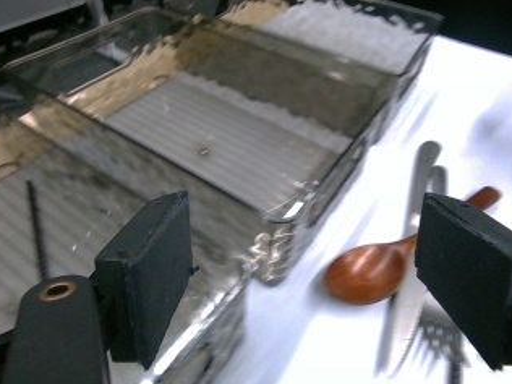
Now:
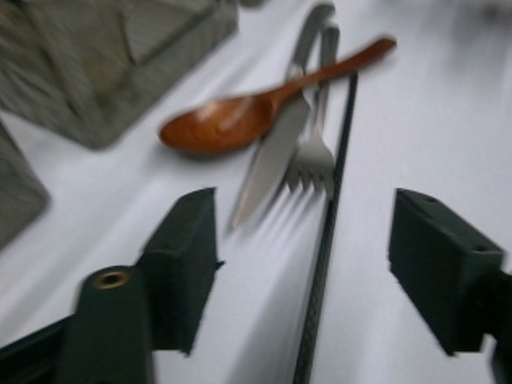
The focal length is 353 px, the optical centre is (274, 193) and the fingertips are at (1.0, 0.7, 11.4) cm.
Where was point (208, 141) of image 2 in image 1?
[358, 288]
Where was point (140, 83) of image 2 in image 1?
[307, 238]
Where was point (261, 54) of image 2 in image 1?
[382, 192]
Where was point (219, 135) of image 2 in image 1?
[366, 283]
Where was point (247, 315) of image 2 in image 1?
out of view
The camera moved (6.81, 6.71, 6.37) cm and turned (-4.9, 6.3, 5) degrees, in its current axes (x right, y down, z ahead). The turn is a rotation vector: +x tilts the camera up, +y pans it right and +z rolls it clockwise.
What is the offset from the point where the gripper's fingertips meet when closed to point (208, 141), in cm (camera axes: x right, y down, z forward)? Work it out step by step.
In image 1: (358, 288)
Lens distortion: small
Corrected for the turn = (358, 288) rotated by (4.9, -6.3, -5) degrees = (323, 249)
Disparity in x = 323 - 208 = 115 px
Pixels from centre = 323 - 274 = 49 px
Depth = (focal length · move right - pixels from centre · move ahead) / disparity = (353 · 6.81 - 49 · 6.37) / 115 = (2403.93 - 312.13) / 115 = 2091.8 / 115 = 18.2 cm
Right of the camera = (x - centre x) · depth / focal length = (208 - 274) · 18.2 / 353 = -3.4 cm
Down from the camera = (y - centre y) · depth / focal length = (141 - 193) · 18.2 / 353 = -2.7 cm
Offset = (right, down, depth) - fingertips = (-3.4, -2.7, 18.2) - (1.0, 0.7, 11.4) = (-4.4, -3.4, 6.8) cm
Between the fingers? no
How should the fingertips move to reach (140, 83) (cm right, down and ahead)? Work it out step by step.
In image 1: (307, 238)
Lens distortion: small
Corrected for the turn = (307, 238) rotated by (4.9, -6.3, -5) degrees = (270, 206)
Disparity in x = 270 - 140 = 130 px
Pixels from centre = 270 - 274 = -4 px
Depth = (focal length · move right - pixels from centre · move ahead) / disparity = (353 · 6.81 - (-4) · 6.37) / 130 = (2403.93 - (-25.48)) / 130 = 2429.41 / 130 = 18.7 cm
Right of the camera = (x - centre x) · depth / focal length = (140 - 274) · 18.7 / 353 = -7.1 cm
Down from the camera = (y - centre y) · depth / focal length = (83 - 193) · 18.7 / 353 = -5.8 cm
Offset = (right, down, depth) - fingertips = (-7.1, -5.8, 18.7) - (1.0, 0.7, 11.4) = (-8.1, -6.5, 7.3) cm
Between the fingers? no
